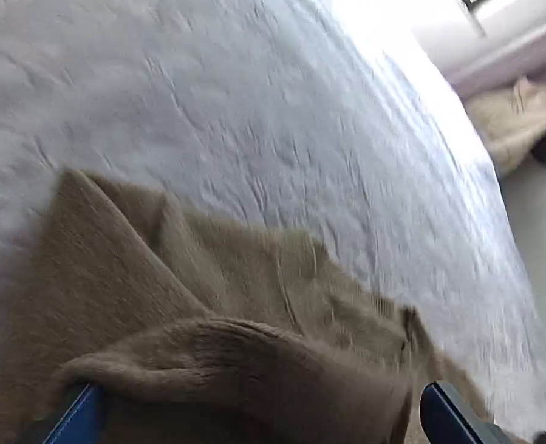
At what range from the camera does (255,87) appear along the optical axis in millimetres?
285

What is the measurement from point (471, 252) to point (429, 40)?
1.530 meters

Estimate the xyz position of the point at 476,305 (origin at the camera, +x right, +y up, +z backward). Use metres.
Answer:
(0.263, -0.100, -0.424)

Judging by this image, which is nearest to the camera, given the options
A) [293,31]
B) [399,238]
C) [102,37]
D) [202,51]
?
[102,37]

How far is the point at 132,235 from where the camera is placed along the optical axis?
143mm

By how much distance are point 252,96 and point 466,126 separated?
105.2cm

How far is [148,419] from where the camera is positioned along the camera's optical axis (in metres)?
0.123

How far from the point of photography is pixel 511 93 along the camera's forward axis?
1.616 meters

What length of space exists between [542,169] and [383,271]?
1922mm

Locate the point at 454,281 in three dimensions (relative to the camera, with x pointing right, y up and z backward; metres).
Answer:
(0.216, -0.065, -0.405)

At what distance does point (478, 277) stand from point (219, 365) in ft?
1.494

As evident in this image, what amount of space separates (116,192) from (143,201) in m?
0.013

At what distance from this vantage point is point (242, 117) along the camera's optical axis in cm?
25.5

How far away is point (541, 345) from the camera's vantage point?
64.3cm

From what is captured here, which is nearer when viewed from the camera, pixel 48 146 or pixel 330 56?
pixel 48 146

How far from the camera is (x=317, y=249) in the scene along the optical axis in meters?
0.235

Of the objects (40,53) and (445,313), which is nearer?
(40,53)

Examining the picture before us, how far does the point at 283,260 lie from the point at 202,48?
7.01 inches

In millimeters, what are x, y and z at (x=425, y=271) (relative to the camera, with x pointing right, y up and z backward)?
(156, -48, -360)

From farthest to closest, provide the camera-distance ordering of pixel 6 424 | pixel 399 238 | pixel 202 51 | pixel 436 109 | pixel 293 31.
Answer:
pixel 436 109
pixel 293 31
pixel 399 238
pixel 202 51
pixel 6 424

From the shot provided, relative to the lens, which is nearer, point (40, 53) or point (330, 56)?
point (40, 53)

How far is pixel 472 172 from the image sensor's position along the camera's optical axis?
82.1 centimetres

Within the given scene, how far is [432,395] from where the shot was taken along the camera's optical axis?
0.097 m
